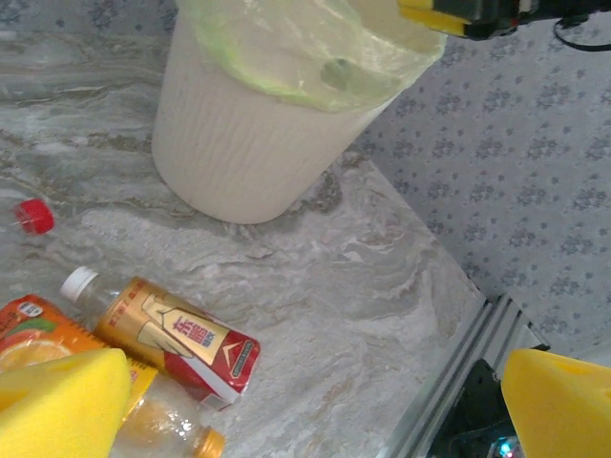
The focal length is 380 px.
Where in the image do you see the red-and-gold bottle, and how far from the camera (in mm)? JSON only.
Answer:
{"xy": [167, 333], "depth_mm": 320}

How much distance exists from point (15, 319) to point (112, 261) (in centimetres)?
12.5

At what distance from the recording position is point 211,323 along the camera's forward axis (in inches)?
13.52

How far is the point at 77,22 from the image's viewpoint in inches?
20.91

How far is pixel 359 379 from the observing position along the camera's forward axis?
47.2 cm

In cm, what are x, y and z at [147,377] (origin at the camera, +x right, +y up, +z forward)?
(-13.1, -11.9, 29.8)

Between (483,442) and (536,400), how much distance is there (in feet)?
1.71

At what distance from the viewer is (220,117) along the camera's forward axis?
1.201 feet

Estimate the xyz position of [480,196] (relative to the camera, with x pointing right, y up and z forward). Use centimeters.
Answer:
(33.8, 6.6, 73.9)

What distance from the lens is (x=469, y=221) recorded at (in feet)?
2.53

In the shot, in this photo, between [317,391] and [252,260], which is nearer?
[317,391]

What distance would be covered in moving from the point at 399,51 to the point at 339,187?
0.37 meters

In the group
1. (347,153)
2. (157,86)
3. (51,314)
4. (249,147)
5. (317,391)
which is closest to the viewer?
(51,314)

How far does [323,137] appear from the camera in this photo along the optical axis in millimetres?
384

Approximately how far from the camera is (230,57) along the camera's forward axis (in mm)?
306

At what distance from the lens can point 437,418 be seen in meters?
0.50

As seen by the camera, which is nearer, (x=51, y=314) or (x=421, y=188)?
(x=51, y=314)

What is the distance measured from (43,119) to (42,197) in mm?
113
